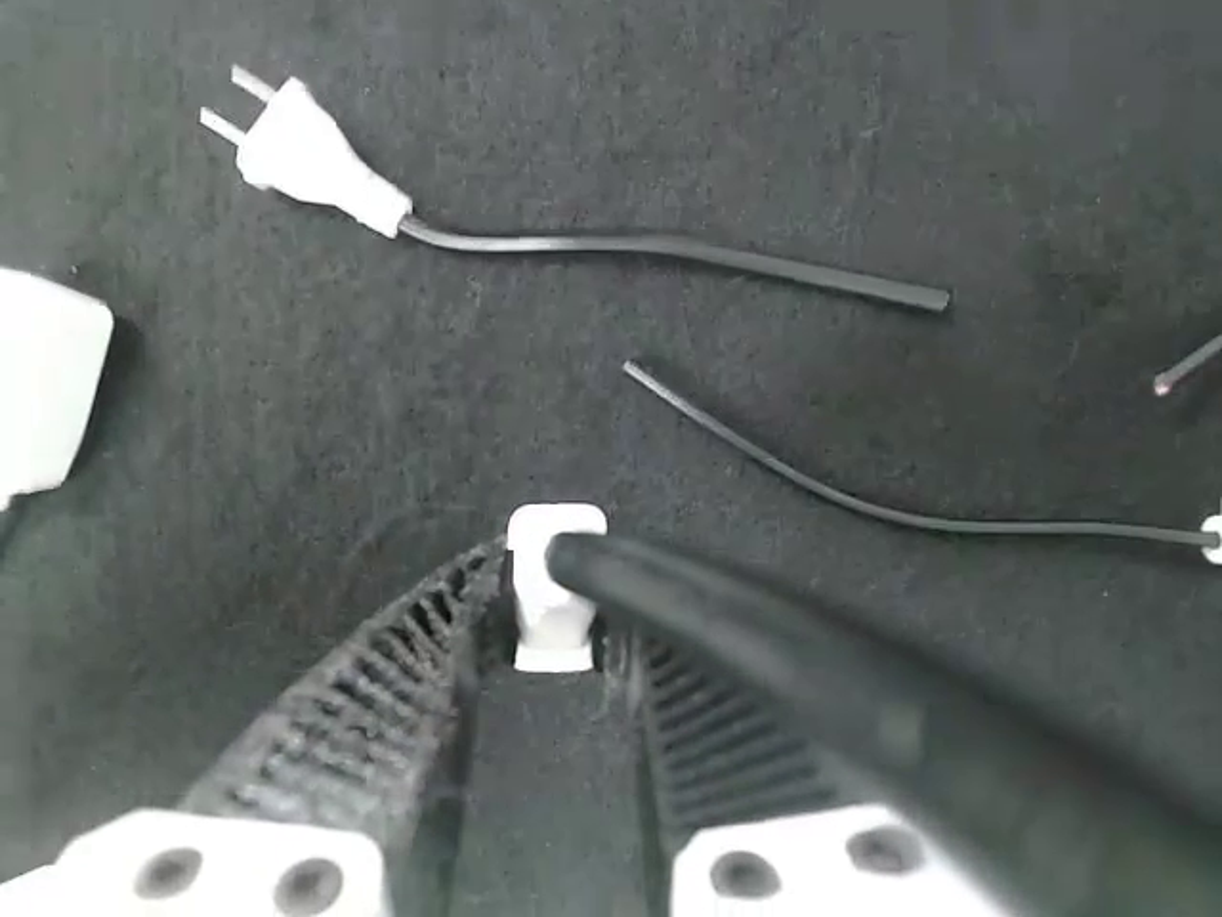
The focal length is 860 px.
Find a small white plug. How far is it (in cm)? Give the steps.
Location: (294, 151)
Opposite edges: (275, 187), (338, 129)
Size in pixels = √((338 − 275)² + (187 − 129)²) = 86 px
Physical size ≈ 2.1 cm
Depth = focal length × physical size / size in pixels = 860 × 2.1 / 86 = 21.0 cm
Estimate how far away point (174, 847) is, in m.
0.076
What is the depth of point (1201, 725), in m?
0.181
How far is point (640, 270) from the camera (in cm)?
19.9
